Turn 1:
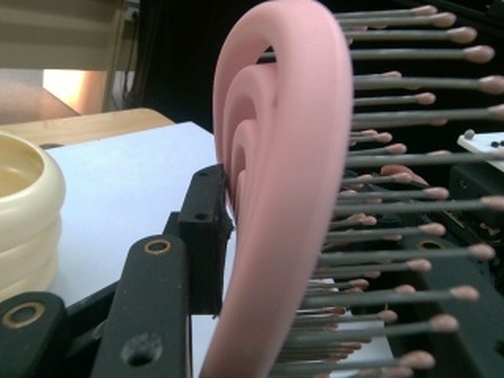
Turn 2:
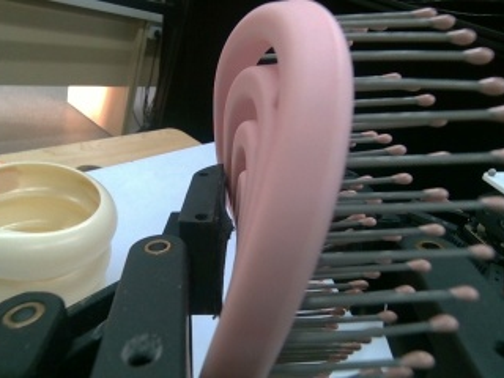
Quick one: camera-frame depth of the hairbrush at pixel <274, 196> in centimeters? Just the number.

4.8

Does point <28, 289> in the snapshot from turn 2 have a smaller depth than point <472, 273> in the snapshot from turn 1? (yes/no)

No

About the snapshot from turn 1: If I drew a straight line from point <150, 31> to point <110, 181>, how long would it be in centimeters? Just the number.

117.7

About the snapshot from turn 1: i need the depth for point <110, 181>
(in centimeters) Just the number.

38.6

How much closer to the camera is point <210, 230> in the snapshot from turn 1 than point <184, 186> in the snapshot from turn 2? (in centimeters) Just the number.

39.3

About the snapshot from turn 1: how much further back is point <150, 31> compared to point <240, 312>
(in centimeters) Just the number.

130.2

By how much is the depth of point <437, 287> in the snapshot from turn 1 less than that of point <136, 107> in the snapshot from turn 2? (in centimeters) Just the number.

178.5

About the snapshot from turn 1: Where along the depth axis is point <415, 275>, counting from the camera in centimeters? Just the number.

6.8

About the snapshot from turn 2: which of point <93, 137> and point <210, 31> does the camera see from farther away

point <93, 137>

